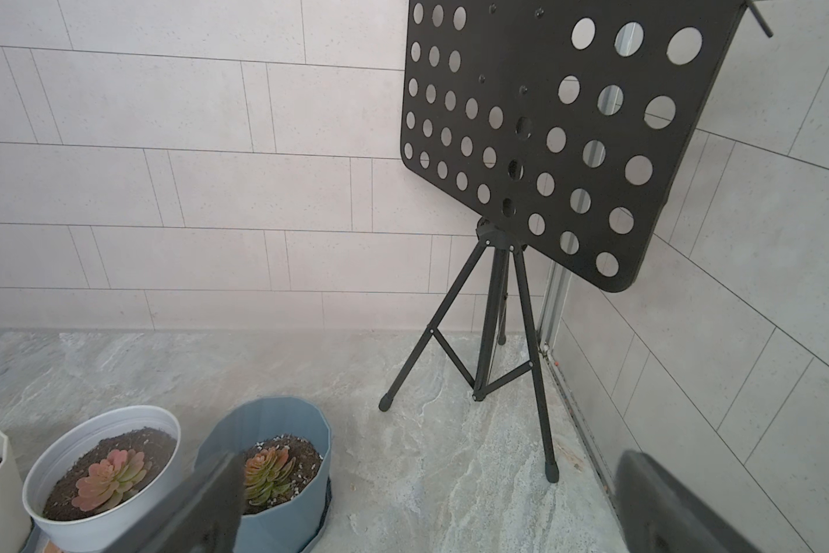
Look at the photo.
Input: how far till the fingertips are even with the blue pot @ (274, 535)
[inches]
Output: ~6.6 inches
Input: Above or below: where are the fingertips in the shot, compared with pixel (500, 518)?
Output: Above
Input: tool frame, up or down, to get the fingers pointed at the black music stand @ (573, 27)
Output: Up
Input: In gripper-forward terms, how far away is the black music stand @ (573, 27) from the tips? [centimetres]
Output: ~33.4 centimetres
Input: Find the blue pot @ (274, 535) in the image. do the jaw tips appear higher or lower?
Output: Higher
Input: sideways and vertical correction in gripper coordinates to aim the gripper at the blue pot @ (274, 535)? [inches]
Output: Left by 6.2 inches; down by 13.1 inches
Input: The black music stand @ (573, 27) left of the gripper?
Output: No
